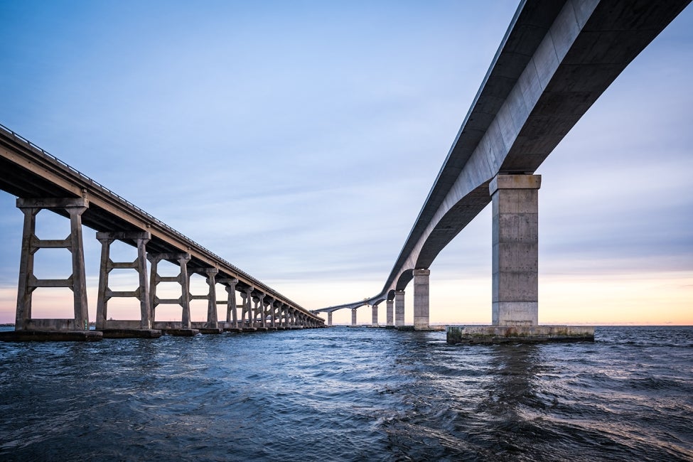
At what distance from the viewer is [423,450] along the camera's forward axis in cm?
465

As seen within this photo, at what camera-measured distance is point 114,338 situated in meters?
33.6

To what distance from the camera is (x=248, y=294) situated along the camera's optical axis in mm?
79250

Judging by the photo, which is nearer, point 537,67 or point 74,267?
point 537,67

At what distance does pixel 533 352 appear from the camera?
16125 millimetres

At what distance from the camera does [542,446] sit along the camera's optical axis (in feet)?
15.2

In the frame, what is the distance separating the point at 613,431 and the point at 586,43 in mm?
13786

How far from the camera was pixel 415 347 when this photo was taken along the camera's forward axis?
75.7 feet

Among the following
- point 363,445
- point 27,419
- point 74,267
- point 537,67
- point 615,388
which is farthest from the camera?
point 74,267

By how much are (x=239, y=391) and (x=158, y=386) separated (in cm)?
201

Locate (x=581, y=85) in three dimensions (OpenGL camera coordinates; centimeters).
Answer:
(917, 567, -1720)

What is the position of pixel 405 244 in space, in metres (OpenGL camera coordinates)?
(8.45, -1.98, -63.19)

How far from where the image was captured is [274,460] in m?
4.46

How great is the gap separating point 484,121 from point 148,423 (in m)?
22.7

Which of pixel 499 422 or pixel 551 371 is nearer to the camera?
pixel 499 422

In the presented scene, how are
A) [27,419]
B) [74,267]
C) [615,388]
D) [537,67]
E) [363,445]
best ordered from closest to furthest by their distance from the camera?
[363,445] → [27,419] → [615,388] → [537,67] → [74,267]

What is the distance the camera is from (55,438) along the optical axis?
17.2 feet

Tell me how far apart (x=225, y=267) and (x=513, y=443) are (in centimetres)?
5740

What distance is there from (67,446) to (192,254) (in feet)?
150

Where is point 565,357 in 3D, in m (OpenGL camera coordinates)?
(7.19, -4.14, -14.48)

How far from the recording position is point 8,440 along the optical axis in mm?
5148

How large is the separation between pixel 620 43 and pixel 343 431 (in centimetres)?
1564
